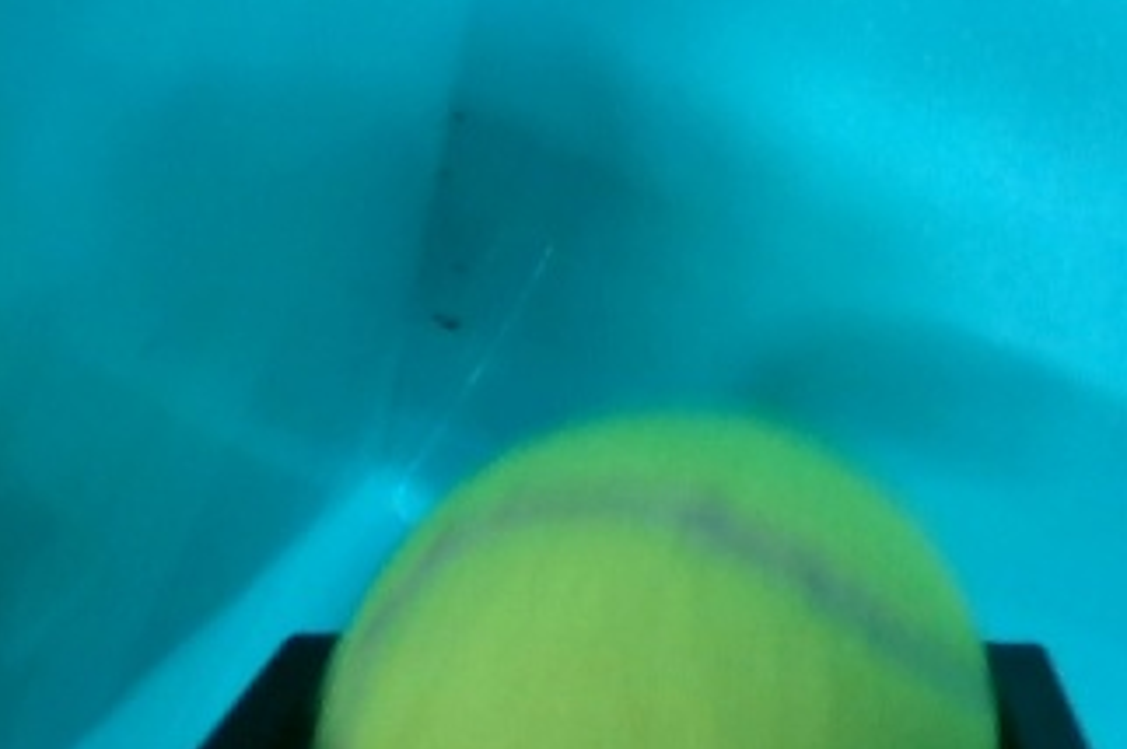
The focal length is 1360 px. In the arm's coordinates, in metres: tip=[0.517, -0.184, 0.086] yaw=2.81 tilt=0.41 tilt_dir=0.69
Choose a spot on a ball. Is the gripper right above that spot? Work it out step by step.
Ball: pixel (659, 726)
Where the gripper would land: (763, 444)
Error right in the picture ≈ 0.006 m, after correcting for the viewing angle (in raw pixels, the point is left of the landing spot)
Error up in the picture ≈ 0.020 m, after correcting for the viewing angle (in raw pixels, the point is below the landing spot)
Picture right, in the arm's axes = (cos(yaw), sin(yaw)) = (cos(2.81), sin(2.81)) = (-0.946, 0.326)
Picture up, in the arm's axes = (-sin(yaw), cos(yaw)) = (-0.326, -0.946)
Move = error right · picture right + error up · picture up = 0.006 · (-0.946, 0.326) + 0.020 · (-0.326, -0.946) = (-0.012, -0.017) m
New position = tip + move = (0.517, -0.184) + (-0.012, -0.017) = (0.505, -0.201) m
Distance to move = √((-0.012)² + (-0.017)²) = 0.021 m
Lined up (within 0.02 m)? 0.021 ≥ 0.02, so no
